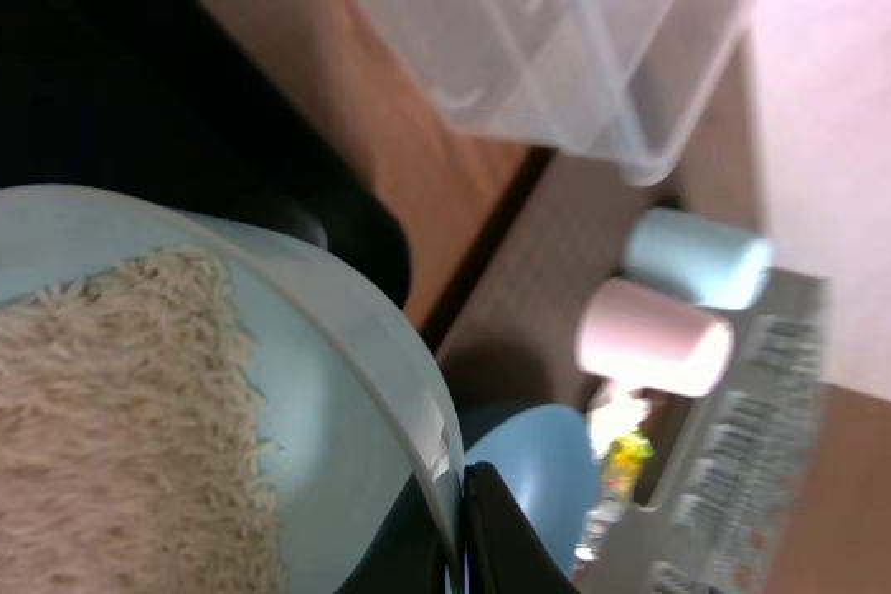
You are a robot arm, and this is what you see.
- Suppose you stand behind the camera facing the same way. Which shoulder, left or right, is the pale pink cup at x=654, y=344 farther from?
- left
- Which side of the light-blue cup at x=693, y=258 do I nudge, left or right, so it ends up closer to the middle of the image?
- right
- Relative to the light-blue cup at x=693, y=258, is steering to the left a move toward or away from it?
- away from
